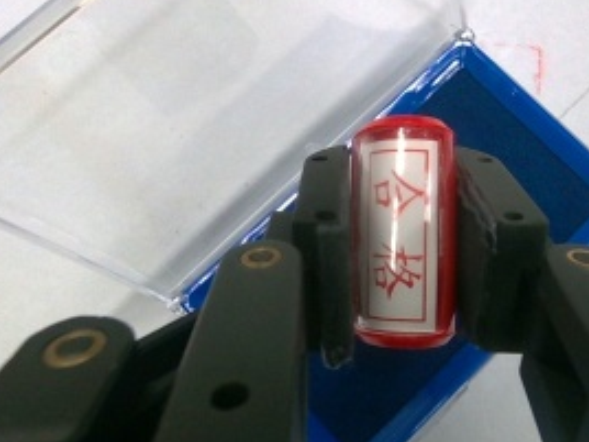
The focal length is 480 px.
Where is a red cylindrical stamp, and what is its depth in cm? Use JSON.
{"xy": [401, 234], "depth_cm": 9.9}
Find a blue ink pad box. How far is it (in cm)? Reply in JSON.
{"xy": [521, 157], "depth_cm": 16.0}
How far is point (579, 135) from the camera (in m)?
0.176
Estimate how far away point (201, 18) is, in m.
0.185
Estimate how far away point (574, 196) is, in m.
0.158
